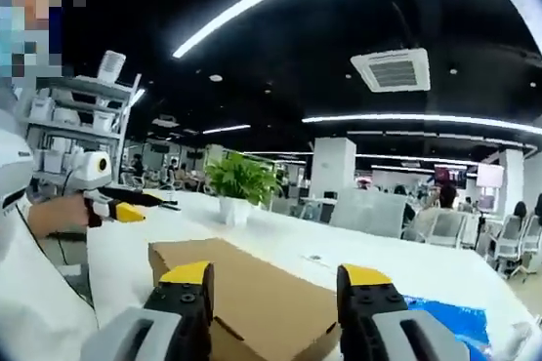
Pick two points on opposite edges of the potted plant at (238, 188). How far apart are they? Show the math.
True span ≈ 27.3 cm
Edges: (218, 195), (274, 176)
Span in pixels = sqrt((274 - 218)^2 + (195 - 176)^2) = 59 px
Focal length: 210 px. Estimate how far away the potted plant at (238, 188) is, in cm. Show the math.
Distance = focal length * true span / span in pixels = 210 * 27.3 / 59 = 97.2 cm
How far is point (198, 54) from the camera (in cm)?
258.2
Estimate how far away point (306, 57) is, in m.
2.454
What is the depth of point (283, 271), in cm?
28.6
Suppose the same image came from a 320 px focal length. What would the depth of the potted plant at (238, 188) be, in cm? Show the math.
Distance = focal length * true span / span in pixels = 320 * 27.3 / 59 = 148.1 cm
